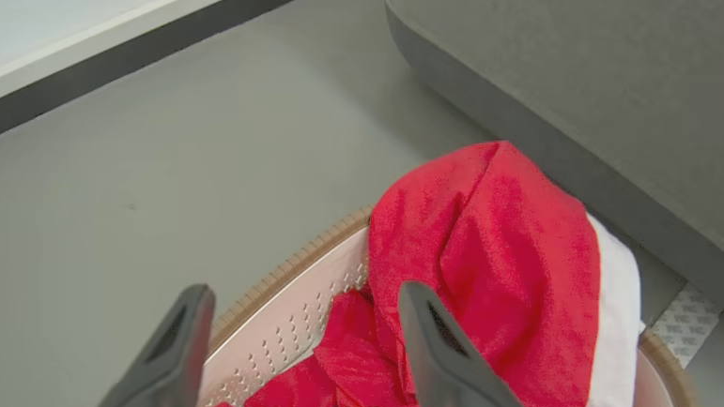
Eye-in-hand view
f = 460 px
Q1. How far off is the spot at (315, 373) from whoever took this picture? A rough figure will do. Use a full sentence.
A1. The camera is separated from the spot at (315, 373) by 28 cm.

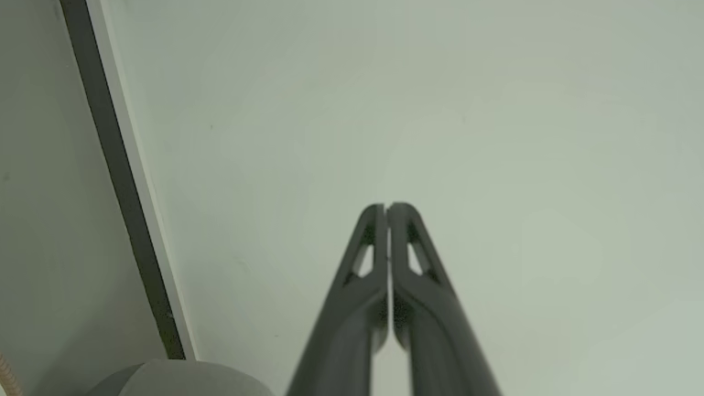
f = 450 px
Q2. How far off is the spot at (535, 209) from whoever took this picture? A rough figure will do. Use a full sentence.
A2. The camera is separated from the spot at (535, 209) by 77 cm.

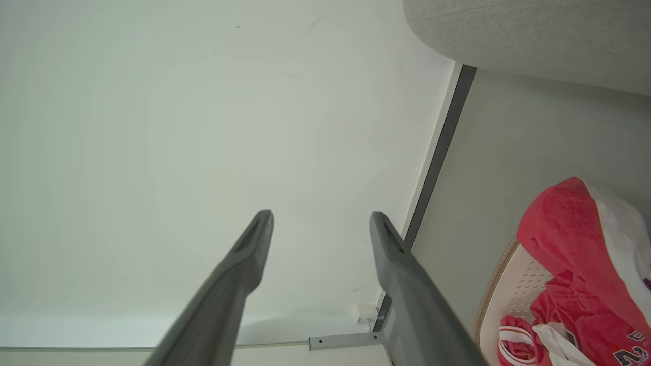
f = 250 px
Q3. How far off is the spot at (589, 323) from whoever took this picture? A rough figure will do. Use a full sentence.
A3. The camera is separated from the spot at (589, 323) by 30 cm.

